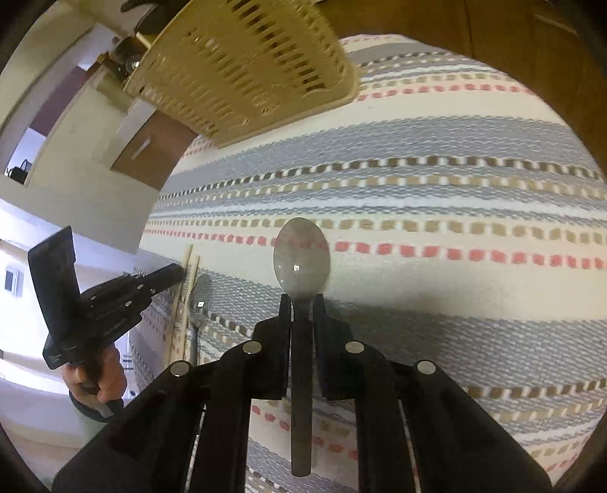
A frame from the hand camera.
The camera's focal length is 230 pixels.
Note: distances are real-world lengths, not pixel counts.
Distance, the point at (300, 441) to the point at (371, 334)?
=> The distance of the point at (300, 441) from the point at (371, 334) is about 0.075 m.
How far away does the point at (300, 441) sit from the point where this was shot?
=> The camera sees the point at (300, 441) at a depth of 0.098 m.
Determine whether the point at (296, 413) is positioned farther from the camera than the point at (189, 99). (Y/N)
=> N
